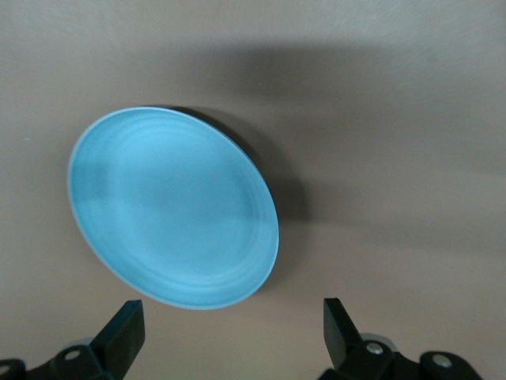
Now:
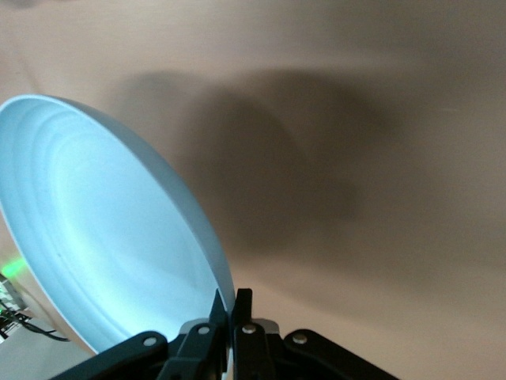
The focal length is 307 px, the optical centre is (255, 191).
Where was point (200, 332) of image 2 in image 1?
on the gripper
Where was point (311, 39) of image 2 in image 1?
[171, 29]
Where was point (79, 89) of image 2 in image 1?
out of view
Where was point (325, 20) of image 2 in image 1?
[179, 15]
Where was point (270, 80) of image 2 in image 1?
[143, 60]
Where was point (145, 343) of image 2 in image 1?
on the gripper
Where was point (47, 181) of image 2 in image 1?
out of view
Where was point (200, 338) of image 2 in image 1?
on the gripper
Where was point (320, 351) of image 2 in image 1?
on the gripper
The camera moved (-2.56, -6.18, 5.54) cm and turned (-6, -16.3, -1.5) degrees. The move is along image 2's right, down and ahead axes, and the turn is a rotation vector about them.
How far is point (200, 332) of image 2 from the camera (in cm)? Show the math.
Same point in image 1: it moves with the camera, so can't triangulate
Depth ≈ 11.5 cm
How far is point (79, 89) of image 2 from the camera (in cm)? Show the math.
Same point in image 1: out of view, so can't triangulate
Depth ≈ 28.5 cm
